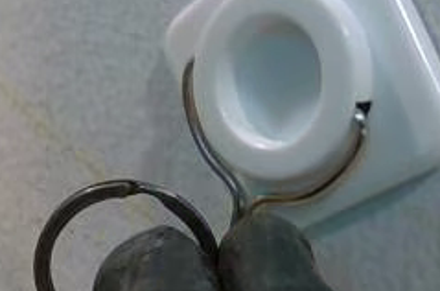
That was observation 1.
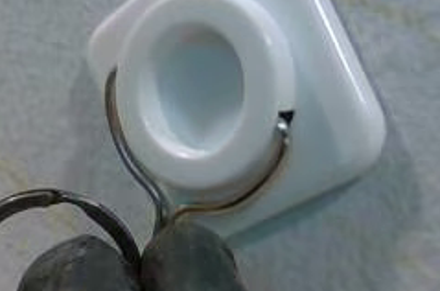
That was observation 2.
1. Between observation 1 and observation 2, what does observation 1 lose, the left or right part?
Right
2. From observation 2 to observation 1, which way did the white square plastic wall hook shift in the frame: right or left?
Right
